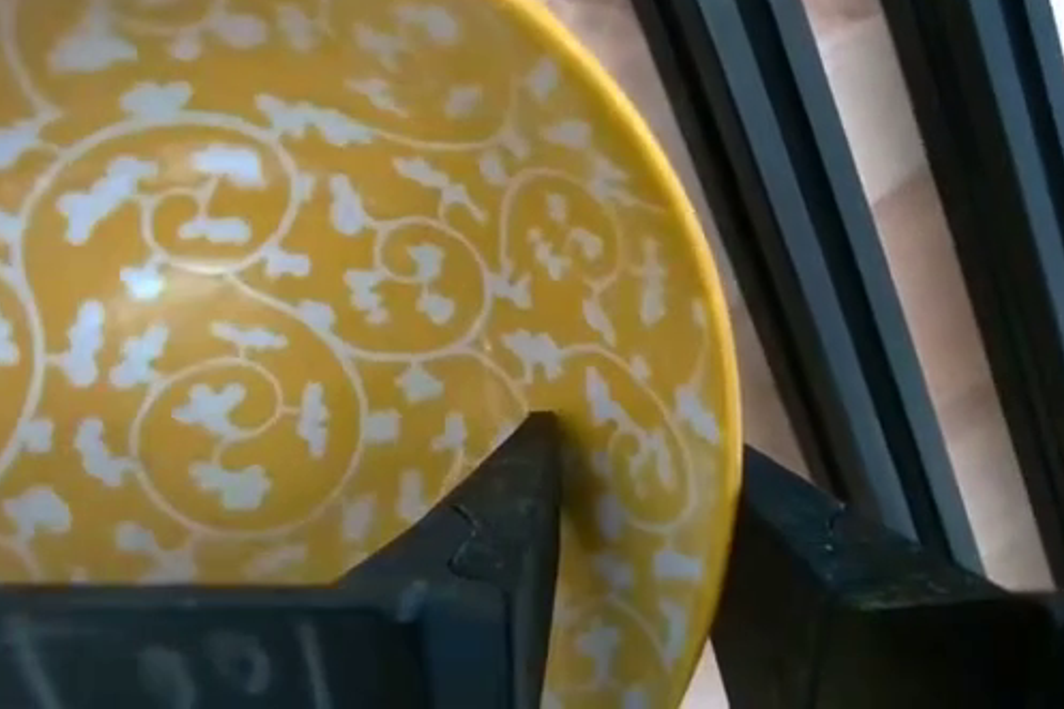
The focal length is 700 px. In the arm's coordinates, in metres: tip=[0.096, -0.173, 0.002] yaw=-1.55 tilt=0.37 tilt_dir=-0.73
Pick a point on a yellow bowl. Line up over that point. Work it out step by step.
Yellow bowl: pixel (230, 279)
Where the gripper would land: (584, 419)
Gap right in the image ≈ -0.058 m
Gap up in the image ≈ 0.025 m
Image right, in the arm's axes = (cos(yaw), sin(yaw)) = (cos(-1.55), sin(-1.55)) = (0.021, -1.000)
Image up, in the arm's axes = (-sin(yaw), cos(yaw)) = (1.000, 0.021)
Move = gap right × image right + gap up × image up = -0.058 × (0.021, -1.000) + 0.025 × (1.000, 0.021) = (0.024, 0.059) m
Target = tip + move = (0.096, -0.173) + (0.024, 0.059) = (0.120, -0.114) m
Length of the move = √(0.024² + 0.059²) = 0.064 m
Already lined up (within 0.02 m)? 0.064 ≥ 0.02, so no
